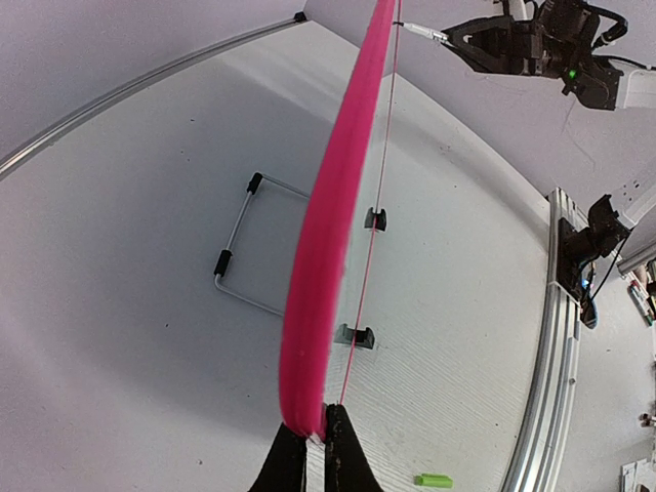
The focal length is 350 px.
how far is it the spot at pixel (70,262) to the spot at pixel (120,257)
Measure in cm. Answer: 5.6 cm
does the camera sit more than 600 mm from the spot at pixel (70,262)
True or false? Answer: false
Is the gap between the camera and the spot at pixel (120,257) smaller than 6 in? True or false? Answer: false
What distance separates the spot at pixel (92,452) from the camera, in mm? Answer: 215 mm
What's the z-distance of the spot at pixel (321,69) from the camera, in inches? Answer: 23.8 in
